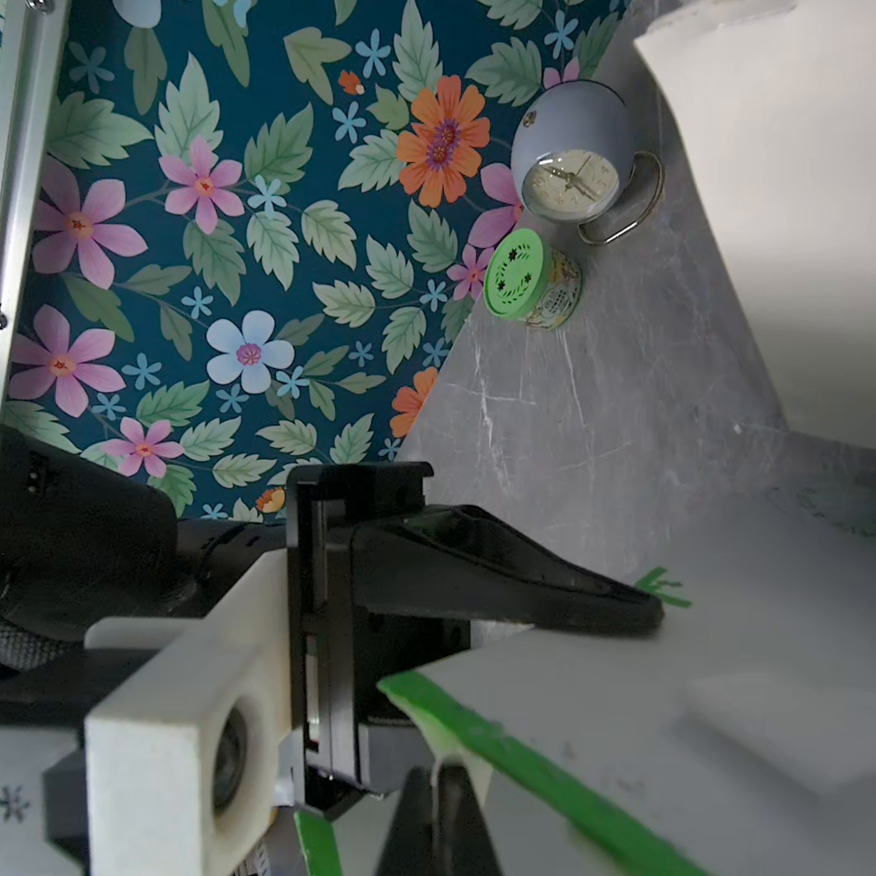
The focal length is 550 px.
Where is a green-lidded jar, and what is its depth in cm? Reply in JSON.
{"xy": [531, 279], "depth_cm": 44.4}
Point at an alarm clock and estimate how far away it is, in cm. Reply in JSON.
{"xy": [575, 142], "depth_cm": 37.6}
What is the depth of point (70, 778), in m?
0.088
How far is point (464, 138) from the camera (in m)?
0.539
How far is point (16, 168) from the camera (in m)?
0.407
